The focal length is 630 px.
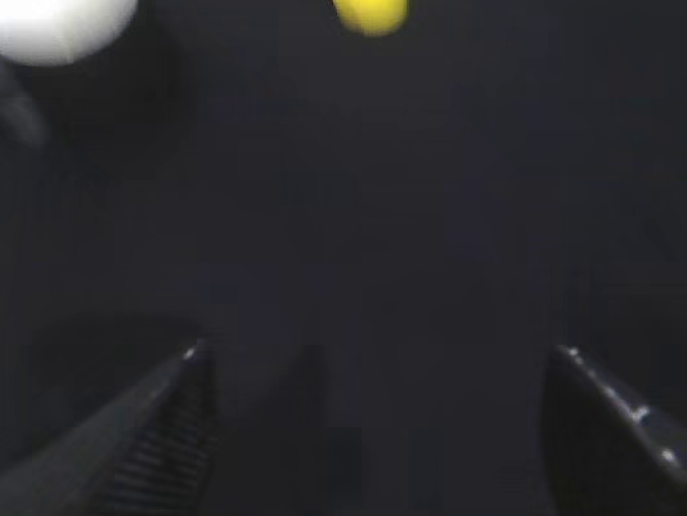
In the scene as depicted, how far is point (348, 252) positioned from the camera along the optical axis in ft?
1.069

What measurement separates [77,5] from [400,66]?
176 mm

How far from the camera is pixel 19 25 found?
29.7 centimetres

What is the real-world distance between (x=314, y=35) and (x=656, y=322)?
251 millimetres

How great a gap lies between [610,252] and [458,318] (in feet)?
0.284

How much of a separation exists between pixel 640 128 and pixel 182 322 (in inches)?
10.55

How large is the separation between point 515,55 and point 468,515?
0.254 metres

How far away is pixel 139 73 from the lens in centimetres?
35.0

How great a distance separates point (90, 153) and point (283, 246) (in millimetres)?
125

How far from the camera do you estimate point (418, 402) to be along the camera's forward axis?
29.5cm

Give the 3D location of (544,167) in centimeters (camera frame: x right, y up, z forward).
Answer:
(11.0, 4.9, 34.1)

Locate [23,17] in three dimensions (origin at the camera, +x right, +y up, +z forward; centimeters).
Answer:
(-15.0, 11.4, 29.9)

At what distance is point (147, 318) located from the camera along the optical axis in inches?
12.46

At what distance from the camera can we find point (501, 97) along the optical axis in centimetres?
36.0

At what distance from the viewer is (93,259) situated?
13.01 inches

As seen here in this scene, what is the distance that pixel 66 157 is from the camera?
1.170 feet

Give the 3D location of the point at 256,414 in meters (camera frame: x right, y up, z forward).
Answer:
(-0.039, -0.071, 0.296)

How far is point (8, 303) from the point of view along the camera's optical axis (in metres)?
0.323
